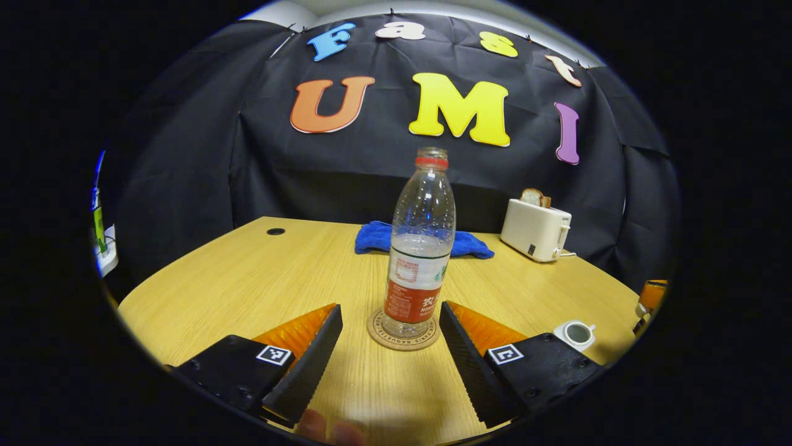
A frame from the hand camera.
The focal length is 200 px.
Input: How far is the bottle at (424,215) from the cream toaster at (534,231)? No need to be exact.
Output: 17 inches
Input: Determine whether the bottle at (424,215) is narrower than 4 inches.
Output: yes
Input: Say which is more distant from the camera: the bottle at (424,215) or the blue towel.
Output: the blue towel
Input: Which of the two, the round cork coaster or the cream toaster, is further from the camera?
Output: the cream toaster
